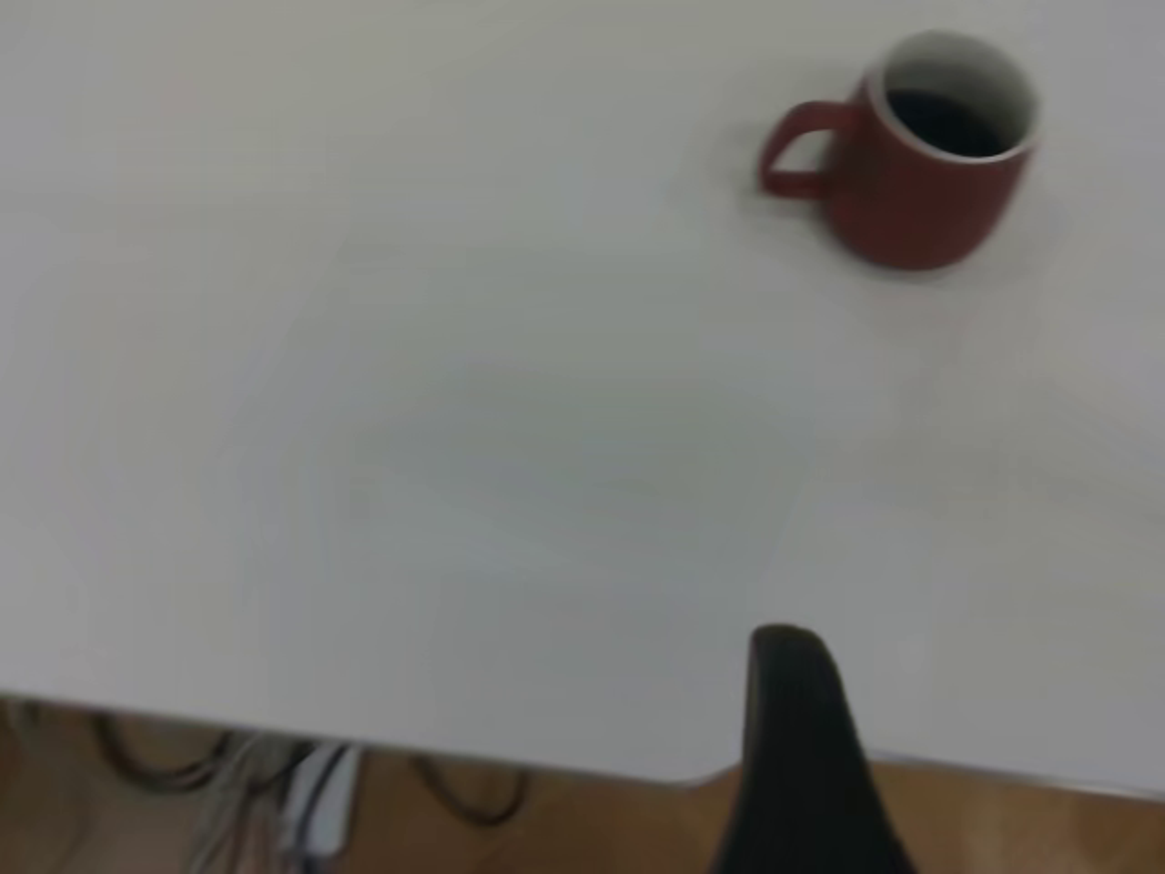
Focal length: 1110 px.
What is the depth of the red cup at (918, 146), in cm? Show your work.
True span: about 8.9 cm
Opposite edges: (851, 99), (1006, 208)
Apparent span = sqrt((1006 - 851)^2 + (208 - 99)^2) = 189 px
Depth = focal length * true span / apparent span = 1110 * 8.9 / 189 = 52.3 cm
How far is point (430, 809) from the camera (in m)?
1.34
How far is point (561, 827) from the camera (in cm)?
134.0
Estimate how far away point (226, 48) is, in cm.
60.8
